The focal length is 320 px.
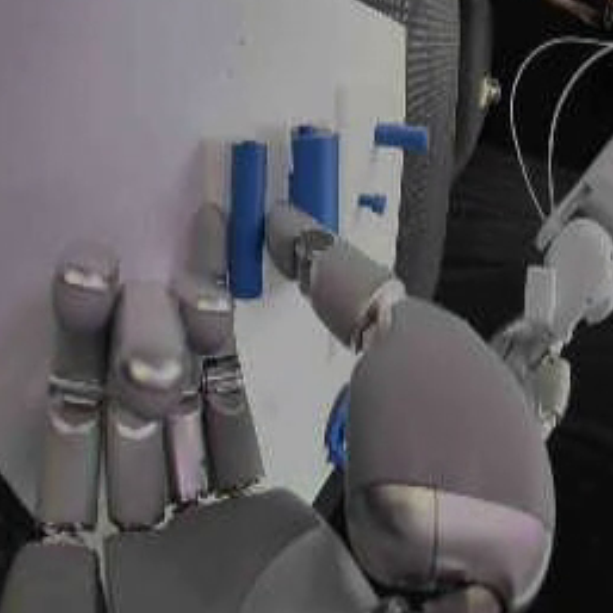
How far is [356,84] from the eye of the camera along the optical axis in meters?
0.206

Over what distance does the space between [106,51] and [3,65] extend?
1.27 inches

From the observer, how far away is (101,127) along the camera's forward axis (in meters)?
0.080

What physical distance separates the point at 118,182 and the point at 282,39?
0.101m

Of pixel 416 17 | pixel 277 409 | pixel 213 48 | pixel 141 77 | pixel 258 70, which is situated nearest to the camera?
pixel 141 77

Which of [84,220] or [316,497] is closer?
[84,220]

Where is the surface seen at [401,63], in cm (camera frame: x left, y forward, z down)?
(-9.8, 27.6, -19.0)

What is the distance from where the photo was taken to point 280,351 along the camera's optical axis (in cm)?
19.9

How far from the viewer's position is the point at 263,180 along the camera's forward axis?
126mm

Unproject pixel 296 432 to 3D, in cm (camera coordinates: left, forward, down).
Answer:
(0.7, 25.1, 8.1)

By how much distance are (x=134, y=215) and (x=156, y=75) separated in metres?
0.041

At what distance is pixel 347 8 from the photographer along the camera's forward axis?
0.584 ft

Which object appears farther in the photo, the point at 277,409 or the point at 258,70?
the point at 277,409

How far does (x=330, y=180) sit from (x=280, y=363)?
0.325ft

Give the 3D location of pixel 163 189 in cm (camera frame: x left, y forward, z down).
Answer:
(5.1, 10.5, -3.4)

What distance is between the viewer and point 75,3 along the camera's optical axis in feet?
0.201

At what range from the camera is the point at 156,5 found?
8.3 centimetres

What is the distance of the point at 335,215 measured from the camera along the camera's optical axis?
15.7cm

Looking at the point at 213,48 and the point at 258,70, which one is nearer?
the point at 213,48

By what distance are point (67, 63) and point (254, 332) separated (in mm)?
132

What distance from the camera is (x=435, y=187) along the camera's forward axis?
0.522 meters

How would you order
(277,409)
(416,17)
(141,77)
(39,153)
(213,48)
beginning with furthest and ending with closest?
1. (416,17)
2. (277,409)
3. (213,48)
4. (141,77)
5. (39,153)

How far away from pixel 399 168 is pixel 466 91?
3.914ft
